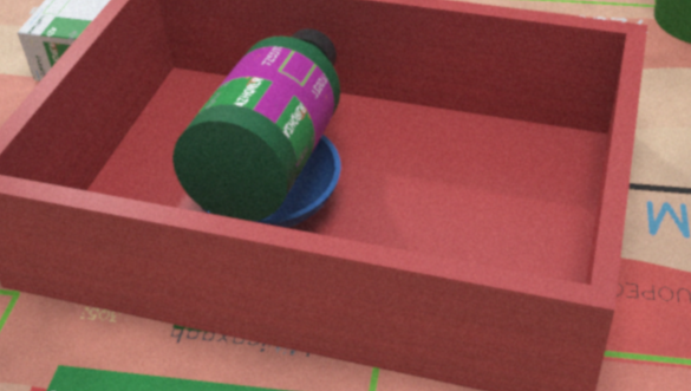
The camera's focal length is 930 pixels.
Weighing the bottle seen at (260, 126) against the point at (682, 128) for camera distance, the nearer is the bottle seen at (260, 126).
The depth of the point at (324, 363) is eighteen inches.
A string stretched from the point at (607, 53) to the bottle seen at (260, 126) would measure eight inches.
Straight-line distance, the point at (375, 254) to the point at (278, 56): five inches.
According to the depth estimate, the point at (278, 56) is nineteen inches from the camera.
